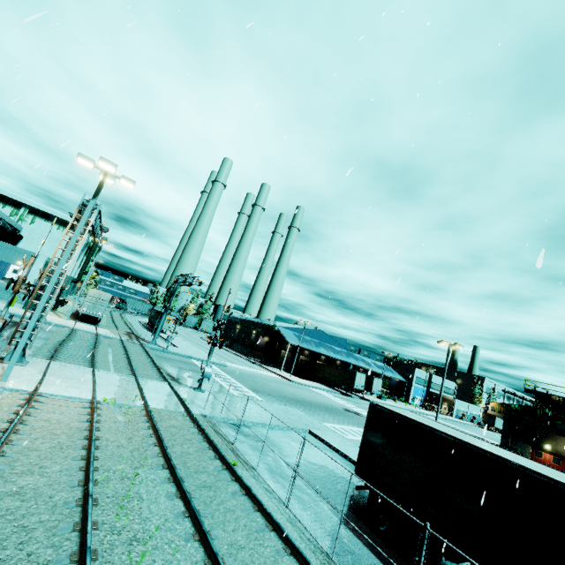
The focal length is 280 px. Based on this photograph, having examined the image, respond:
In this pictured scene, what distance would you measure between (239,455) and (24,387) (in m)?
8.99

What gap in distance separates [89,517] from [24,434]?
4.34m

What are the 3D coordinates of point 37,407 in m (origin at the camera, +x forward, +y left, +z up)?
(10.02, 8.69, -4.43)

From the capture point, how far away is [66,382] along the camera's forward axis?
13.2 metres

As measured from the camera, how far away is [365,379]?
51.6 metres

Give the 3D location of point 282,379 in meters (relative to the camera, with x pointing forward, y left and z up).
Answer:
(43.88, -0.07, -15.01)

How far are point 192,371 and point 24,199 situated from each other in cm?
5187

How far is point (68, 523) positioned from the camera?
5.68 meters

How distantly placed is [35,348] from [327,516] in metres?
19.7

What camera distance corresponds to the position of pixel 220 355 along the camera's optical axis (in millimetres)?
49500

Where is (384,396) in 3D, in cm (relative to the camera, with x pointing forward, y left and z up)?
(6019, -2172, -2436)

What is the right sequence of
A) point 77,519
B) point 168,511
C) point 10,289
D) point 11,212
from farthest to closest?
1. point 11,212
2. point 10,289
3. point 168,511
4. point 77,519

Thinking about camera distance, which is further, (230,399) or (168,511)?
(230,399)

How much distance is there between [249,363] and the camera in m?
51.8

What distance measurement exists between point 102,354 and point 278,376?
28672 mm

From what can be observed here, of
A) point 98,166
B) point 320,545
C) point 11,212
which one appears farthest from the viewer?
point 11,212

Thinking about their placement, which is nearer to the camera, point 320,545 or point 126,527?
point 126,527

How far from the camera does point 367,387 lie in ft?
167

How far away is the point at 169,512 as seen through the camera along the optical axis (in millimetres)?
6941

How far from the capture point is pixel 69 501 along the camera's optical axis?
20.3 ft

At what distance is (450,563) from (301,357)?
52.4m

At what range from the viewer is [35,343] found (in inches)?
757

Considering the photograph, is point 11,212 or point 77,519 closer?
point 77,519
